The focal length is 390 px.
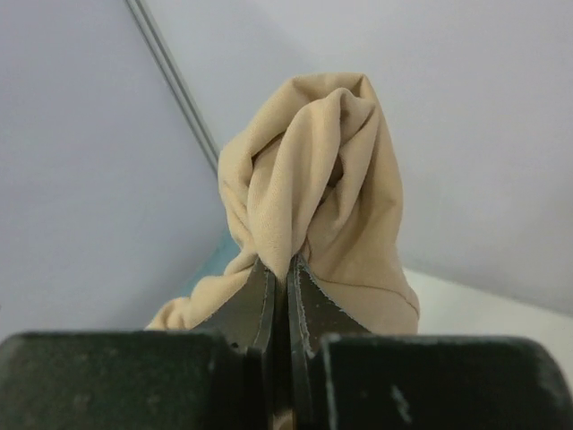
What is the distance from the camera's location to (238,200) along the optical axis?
146mm

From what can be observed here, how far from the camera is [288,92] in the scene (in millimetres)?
145

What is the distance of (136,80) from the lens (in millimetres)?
827

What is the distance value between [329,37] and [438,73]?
166 mm

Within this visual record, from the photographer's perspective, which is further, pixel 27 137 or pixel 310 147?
pixel 27 137

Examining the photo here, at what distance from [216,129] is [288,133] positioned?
2.666 feet

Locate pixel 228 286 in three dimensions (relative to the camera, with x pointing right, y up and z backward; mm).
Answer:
(-21, -26, -141)

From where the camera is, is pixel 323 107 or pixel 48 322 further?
pixel 48 322

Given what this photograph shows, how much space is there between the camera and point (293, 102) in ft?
0.47

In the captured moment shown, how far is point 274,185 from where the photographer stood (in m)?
0.13

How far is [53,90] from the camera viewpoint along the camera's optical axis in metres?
0.72

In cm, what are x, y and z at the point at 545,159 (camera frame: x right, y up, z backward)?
(31.6, 6.8, -46.7)

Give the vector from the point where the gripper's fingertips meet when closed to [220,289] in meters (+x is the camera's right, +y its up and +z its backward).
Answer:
(-0.024, -0.010, 0.005)

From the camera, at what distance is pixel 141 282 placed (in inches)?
36.22

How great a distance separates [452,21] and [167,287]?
82.6cm

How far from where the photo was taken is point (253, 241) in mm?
138

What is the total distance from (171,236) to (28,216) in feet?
1.01

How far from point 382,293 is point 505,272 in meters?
0.57

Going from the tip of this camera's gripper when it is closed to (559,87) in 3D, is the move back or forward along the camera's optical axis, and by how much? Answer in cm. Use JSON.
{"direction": "forward", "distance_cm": 26.2}

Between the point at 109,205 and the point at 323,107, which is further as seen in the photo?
the point at 109,205

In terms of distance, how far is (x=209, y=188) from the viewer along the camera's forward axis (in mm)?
1009

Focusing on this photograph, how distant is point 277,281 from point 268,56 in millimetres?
624

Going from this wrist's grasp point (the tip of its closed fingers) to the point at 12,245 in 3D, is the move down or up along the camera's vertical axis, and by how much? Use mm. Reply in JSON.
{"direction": "down", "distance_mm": 40}

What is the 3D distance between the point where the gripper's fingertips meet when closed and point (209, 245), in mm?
916

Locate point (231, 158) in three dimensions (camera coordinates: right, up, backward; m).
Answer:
(-0.021, 0.022, -0.149)

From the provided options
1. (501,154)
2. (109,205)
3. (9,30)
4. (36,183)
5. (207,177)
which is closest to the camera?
(501,154)

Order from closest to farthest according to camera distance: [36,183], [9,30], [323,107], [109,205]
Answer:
[323,107], [9,30], [36,183], [109,205]
